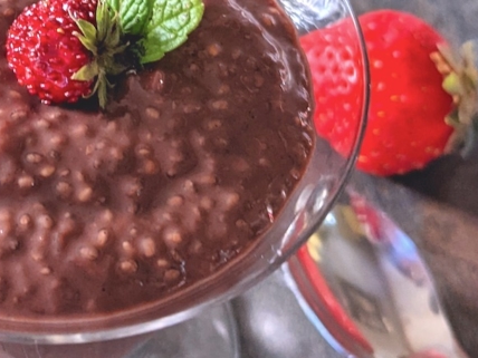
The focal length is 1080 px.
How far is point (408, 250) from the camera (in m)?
0.21
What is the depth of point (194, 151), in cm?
15.9
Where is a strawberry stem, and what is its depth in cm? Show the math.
Pixel: (460, 95)
Edges: (460, 47), (466, 155)
Size in the image = √((466 - 460)² + (155 - 47)²) = 108 px
Real size ≈ 2.1 cm
Distance = focal length · real size / size in the image = 1080 · 2.1 / 108 = 21.0 cm
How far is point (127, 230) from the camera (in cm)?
15.5
